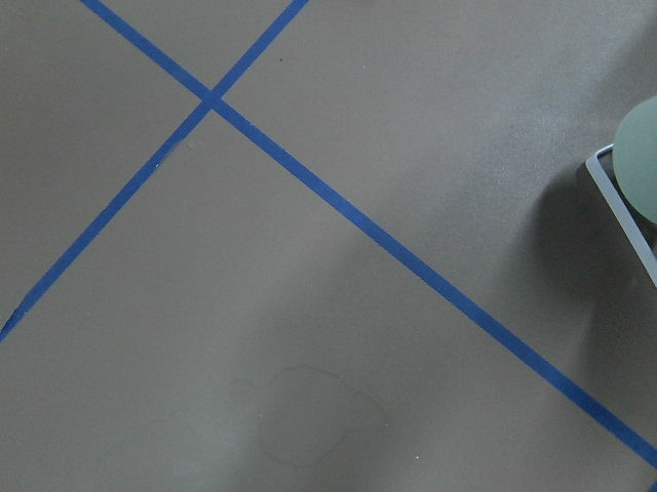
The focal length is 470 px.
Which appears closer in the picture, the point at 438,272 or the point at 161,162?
the point at 438,272

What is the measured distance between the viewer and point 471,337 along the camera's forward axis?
1.034 ft

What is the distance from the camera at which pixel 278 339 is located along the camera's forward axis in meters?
0.327

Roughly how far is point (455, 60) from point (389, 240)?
0.141 meters

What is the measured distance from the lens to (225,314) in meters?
0.332

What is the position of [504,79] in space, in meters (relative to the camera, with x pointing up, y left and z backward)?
(0.118, -0.126, -0.339)

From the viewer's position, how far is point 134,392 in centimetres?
33.0

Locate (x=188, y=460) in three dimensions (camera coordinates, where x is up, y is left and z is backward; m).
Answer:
(-0.147, 0.095, -0.321)

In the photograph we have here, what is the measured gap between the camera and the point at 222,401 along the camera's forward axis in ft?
1.064

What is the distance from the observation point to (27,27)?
380 millimetres

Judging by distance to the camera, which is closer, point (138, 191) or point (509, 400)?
point (509, 400)

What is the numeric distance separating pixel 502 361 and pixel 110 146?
0.322m

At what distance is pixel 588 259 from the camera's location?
315 millimetres

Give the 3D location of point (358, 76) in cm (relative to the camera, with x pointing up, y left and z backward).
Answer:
(12.4, -2.2, -34.9)

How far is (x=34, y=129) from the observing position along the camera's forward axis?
1.201ft

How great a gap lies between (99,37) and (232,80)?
117 millimetres

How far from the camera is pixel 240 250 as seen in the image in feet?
1.109

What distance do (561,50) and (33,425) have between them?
1.511 ft

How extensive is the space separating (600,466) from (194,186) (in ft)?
1.083

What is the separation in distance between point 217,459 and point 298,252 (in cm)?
15.0
